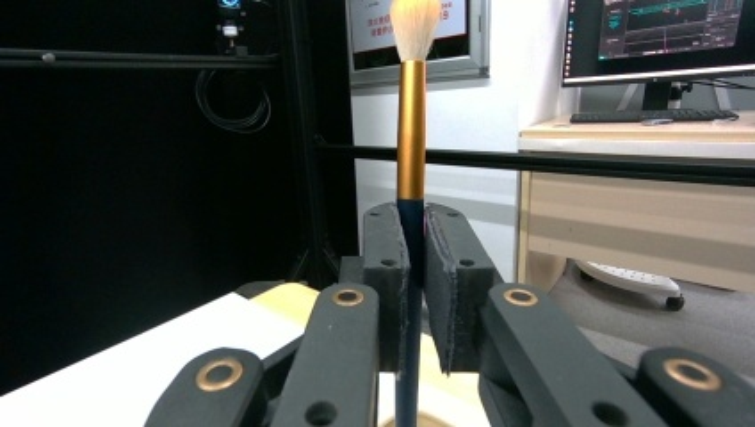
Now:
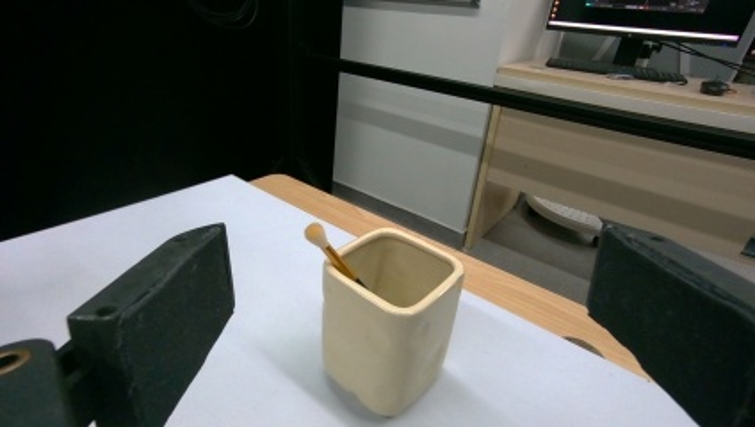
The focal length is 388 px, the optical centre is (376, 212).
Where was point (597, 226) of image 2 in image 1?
[668, 286]
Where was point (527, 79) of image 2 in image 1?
[554, 138]
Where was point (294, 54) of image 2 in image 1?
[309, 147]
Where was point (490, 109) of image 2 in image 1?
[519, 175]
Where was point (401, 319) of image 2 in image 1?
out of view
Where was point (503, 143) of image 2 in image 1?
[540, 208]
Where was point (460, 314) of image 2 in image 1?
out of view
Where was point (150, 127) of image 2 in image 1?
[171, 237]
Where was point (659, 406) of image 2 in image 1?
out of view
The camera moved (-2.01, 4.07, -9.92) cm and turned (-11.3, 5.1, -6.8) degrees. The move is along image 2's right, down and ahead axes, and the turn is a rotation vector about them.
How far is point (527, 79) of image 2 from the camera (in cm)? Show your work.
In image 1: (554, 138)
Lens distortion: small
Without the rotation = (554, 138) rotated by (11.3, -5.1, 6.8) degrees = (534, 80)
Disparity in x = 534 - 527 = 7 px, too small to triangulate
Depth by eye ~ 123.1 cm
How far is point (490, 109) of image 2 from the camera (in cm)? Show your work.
In image 1: (519, 175)
Lens distortion: small
Without the rotation = (519, 175) rotated by (11.3, -5.1, 6.8) degrees = (493, 113)
Disparity in y = 113 - 109 = 4 px, too small to triangulate
Depth by eye ~ 137.5 cm
